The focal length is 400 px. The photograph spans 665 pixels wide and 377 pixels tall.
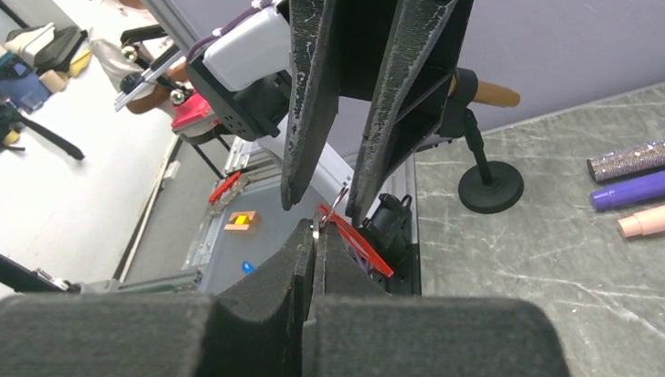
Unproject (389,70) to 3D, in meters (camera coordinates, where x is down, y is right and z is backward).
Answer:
(-0.039, 0.019, -0.131)

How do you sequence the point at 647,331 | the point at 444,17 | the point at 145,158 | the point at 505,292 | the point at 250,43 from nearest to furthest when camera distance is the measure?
1. the point at 444,17
2. the point at 250,43
3. the point at 647,331
4. the point at 505,292
5. the point at 145,158

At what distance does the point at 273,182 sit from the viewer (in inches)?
40.14

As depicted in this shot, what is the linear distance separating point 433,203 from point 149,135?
2.835 metres

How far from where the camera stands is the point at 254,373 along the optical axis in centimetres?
5.1

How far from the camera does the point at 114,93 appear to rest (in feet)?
9.392

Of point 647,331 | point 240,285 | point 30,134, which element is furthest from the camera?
point 30,134

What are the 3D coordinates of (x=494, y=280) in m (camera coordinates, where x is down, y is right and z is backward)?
(0.139, 0.246, -0.603)

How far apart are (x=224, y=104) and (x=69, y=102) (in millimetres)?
2654

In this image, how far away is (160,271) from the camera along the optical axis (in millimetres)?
2307

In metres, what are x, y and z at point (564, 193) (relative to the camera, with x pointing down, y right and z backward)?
(0.008, 0.376, -0.637)

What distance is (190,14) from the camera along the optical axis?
705 millimetres

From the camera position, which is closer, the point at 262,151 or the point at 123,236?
the point at 262,151

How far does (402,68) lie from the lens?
0.428 feet

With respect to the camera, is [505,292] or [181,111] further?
[181,111]

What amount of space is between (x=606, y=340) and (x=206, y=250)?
0.802 metres

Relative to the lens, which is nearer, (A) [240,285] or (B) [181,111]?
(A) [240,285]

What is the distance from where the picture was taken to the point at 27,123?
7.475 ft

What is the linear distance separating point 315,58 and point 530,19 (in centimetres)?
66.3

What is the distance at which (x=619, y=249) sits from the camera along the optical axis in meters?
0.548

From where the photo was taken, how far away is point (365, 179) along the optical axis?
0.136m

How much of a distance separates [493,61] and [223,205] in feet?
2.393

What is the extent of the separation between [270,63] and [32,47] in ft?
9.564
